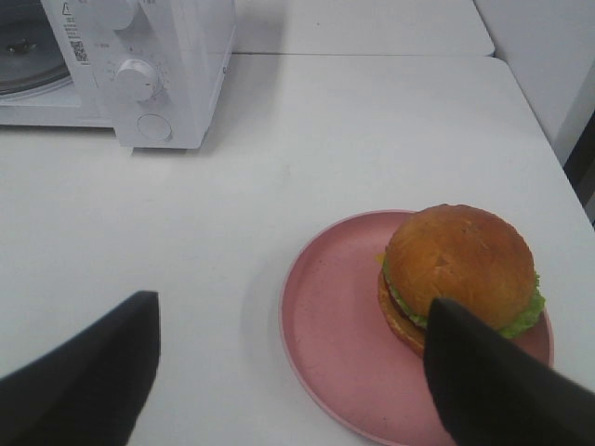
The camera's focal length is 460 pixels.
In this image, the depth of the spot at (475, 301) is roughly 29.7 centimeters.
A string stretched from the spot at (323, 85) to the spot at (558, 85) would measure 28.8 centimeters.
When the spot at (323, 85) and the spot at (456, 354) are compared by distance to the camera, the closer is the spot at (456, 354).
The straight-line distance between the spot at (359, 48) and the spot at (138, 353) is 68.3 centimeters.
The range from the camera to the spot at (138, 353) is 9.9 centimeters.
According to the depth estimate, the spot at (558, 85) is 54.9 centimeters from the camera.
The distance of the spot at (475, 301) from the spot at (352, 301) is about 12.0 centimeters.
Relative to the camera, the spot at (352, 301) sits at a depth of 39.6 centimeters.
